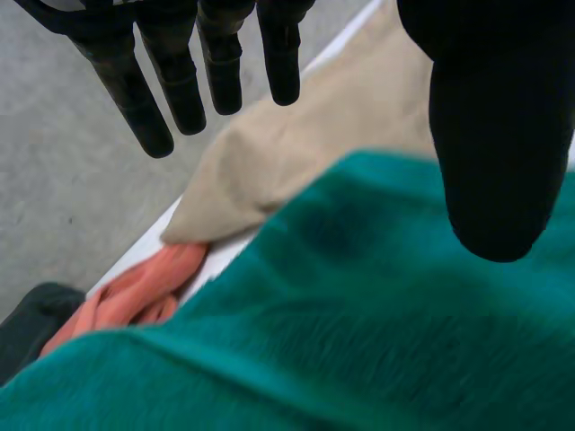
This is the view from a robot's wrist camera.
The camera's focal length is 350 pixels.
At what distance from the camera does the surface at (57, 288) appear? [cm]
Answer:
About 50.8 cm from the camera.
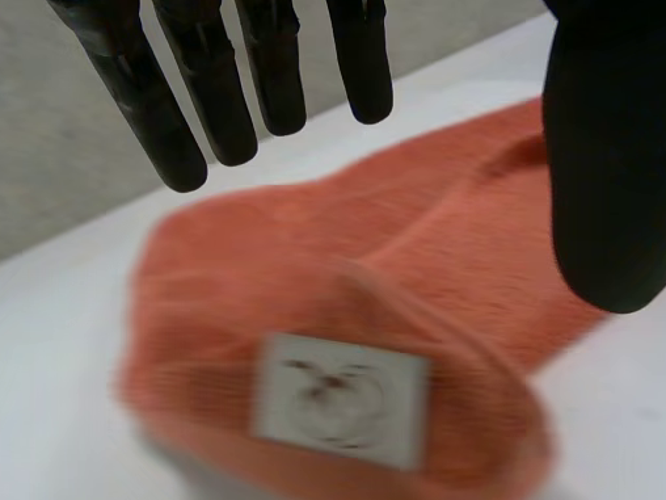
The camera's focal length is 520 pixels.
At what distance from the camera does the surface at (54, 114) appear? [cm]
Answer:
About 59.3 cm from the camera.
